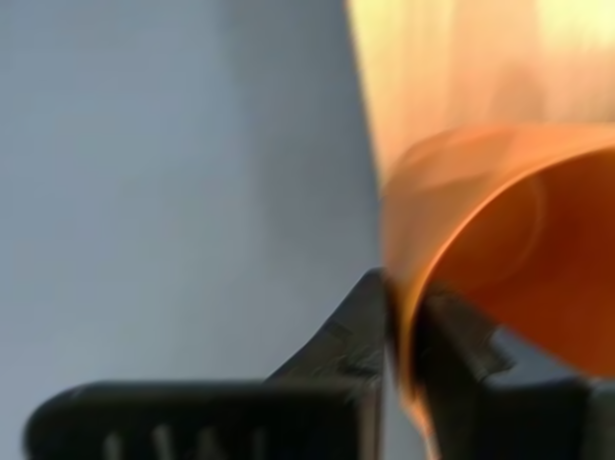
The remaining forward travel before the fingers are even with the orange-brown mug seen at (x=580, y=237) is 40 millimetres.
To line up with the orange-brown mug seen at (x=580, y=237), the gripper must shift right.
